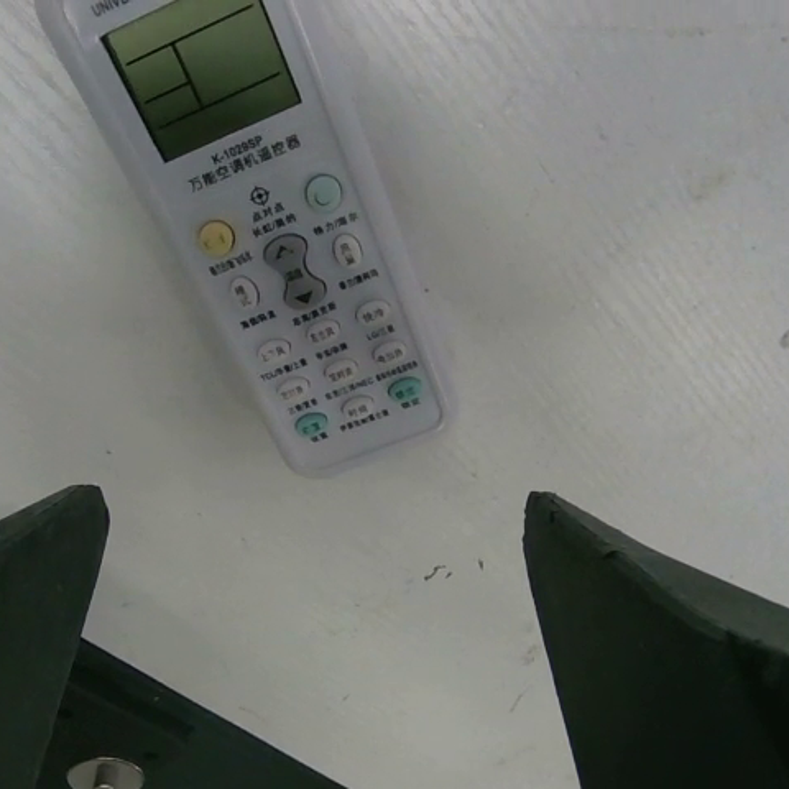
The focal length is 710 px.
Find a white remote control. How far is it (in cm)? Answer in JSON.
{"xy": [204, 74], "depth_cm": 13.8}
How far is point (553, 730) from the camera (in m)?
0.30
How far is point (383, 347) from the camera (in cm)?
17.0
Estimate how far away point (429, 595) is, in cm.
25.2
